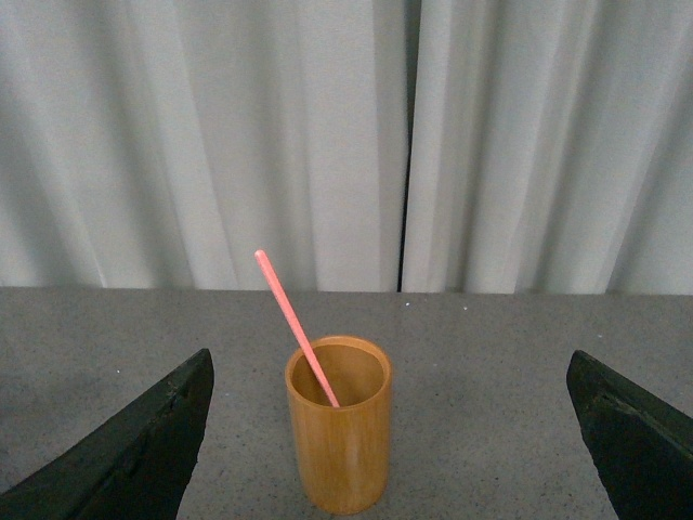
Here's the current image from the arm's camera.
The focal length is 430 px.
**Question:** Where in the image do you see the holder, and how far from the camera (in meters)?
**Answer:** (337,439), 0.302 m

**Question:** Estimate how far from the lens the spot at pixel (102,64) is.
**Answer:** 0.518 m

**Question:** Distance between the spot at pixel (664,109) and the leaning chopstick at (293,322) please
**Answer:** 0.484 m

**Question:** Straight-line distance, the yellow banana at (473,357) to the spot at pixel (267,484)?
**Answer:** no yellow banana visible

